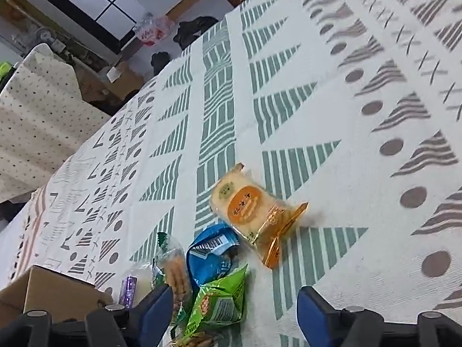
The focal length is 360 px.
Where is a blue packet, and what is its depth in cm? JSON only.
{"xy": [211, 252], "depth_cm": 26.1}
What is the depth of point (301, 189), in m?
0.263
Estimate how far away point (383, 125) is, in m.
0.238
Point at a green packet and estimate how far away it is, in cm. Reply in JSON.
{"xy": [219, 304], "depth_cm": 22.4}
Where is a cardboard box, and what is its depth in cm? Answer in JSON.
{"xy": [40, 289], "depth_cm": 28.5}
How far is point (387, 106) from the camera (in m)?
0.243
